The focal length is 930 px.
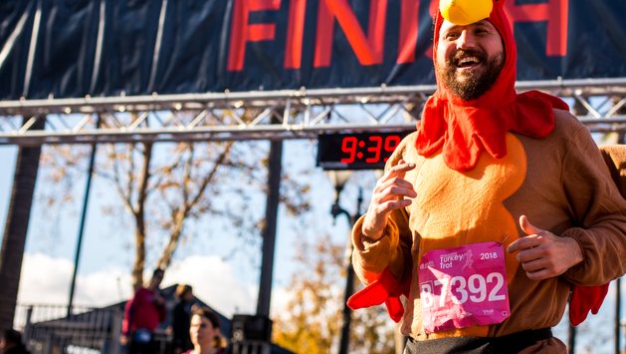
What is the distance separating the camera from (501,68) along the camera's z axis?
285 centimetres

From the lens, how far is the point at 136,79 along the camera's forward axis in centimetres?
1014

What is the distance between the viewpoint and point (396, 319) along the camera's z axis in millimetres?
3040

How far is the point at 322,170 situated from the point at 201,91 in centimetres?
167

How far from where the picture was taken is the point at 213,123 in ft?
34.2

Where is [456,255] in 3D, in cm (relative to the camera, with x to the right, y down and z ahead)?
(41, 23, 269)

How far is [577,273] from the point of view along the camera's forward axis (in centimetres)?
258

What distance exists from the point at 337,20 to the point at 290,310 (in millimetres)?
28625

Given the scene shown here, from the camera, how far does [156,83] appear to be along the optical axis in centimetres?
1002

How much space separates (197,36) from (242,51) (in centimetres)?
60

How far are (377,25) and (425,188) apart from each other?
6.63m

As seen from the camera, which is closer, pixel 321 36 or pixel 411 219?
pixel 411 219

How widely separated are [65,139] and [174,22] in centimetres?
183

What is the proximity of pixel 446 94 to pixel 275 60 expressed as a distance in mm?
6748

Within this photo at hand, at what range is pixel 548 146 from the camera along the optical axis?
277 centimetres

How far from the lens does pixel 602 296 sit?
283 cm

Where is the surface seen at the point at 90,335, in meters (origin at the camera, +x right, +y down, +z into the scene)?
(-3.26, 2.31, 13.88)

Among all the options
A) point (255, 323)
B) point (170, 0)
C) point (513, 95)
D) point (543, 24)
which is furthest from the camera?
point (255, 323)

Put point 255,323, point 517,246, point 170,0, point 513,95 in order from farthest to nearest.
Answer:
point 255,323
point 170,0
point 513,95
point 517,246

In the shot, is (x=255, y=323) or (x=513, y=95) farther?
(x=255, y=323)

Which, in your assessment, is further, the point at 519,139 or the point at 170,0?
the point at 170,0

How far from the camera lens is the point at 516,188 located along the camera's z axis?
8.85 feet

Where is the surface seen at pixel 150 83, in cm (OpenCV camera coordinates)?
(-173, -100, 1004)
